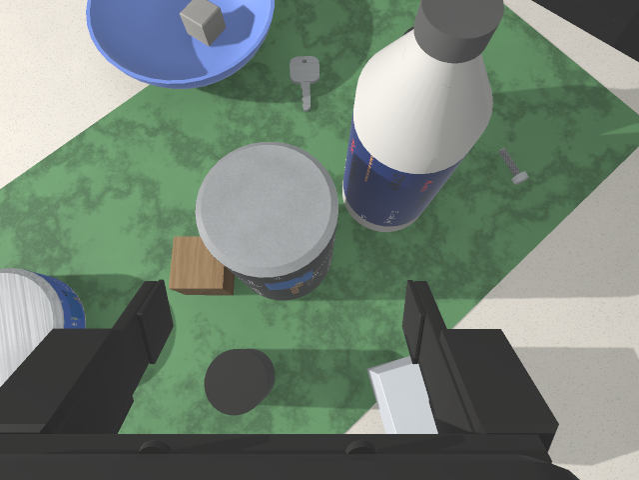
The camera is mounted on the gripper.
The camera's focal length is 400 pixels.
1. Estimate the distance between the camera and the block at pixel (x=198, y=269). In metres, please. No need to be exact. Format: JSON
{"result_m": 0.27}
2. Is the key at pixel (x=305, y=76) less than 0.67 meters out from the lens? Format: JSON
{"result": true}
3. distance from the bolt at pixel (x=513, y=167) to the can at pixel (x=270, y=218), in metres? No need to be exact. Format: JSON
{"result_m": 0.22}
